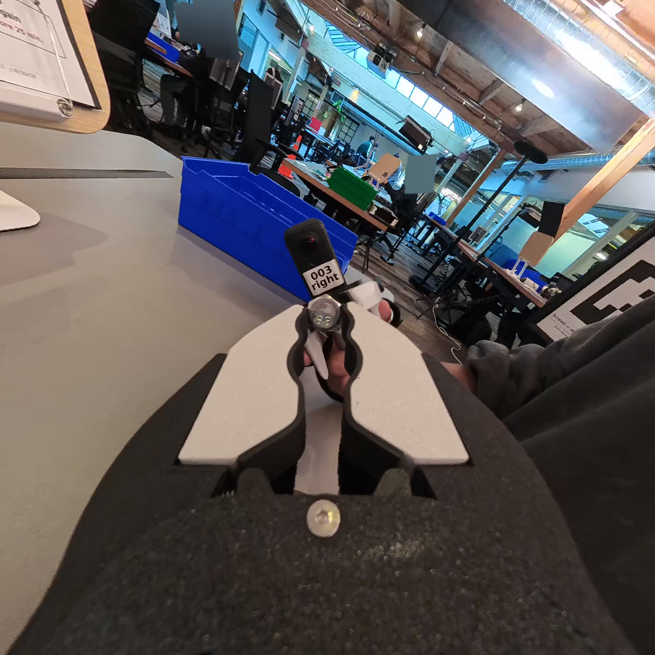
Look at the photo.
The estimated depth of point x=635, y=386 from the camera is 0.3m.
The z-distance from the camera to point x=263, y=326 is 0.1m.
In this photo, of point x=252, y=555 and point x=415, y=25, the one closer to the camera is point x=252, y=555.
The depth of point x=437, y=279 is 4.6m.
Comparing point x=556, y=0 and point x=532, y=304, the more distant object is point x=556, y=0.
